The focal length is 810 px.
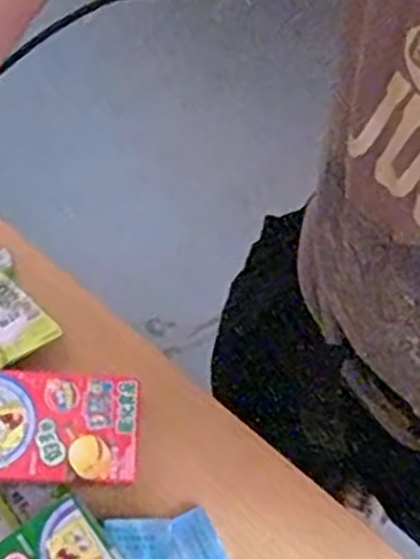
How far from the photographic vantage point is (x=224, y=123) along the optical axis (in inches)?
64.18

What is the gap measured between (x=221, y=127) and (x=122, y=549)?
3.612 feet

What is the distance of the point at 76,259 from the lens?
1538 millimetres

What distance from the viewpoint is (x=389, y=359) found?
42.4cm

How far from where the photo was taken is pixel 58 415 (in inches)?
27.00

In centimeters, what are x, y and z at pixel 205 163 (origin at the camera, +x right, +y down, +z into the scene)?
(-0.9, -22.9, 162.5)

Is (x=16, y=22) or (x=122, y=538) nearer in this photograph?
(x=16, y=22)

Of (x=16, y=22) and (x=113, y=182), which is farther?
(x=113, y=182)

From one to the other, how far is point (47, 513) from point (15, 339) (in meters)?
0.17

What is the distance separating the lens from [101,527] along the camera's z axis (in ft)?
2.21

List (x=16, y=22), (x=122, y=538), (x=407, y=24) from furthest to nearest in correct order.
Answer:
(x=122, y=538) → (x=16, y=22) → (x=407, y=24)

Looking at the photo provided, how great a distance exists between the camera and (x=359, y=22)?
1.073 feet

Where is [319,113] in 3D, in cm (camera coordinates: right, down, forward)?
(22.3, -33.9, 166.5)

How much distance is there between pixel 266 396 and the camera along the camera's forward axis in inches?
31.44

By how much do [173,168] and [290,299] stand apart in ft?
3.01

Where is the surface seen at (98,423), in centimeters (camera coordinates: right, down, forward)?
(-9.5, 12.3, 69.2)

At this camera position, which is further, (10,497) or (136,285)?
(136,285)

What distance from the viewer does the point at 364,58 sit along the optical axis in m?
0.33

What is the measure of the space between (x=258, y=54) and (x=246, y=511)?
44.20 inches

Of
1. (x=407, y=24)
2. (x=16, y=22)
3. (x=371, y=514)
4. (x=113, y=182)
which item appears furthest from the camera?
(x=113, y=182)

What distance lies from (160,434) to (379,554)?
0.22 meters

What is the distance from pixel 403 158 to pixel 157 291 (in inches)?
50.02

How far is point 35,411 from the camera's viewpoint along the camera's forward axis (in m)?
0.68
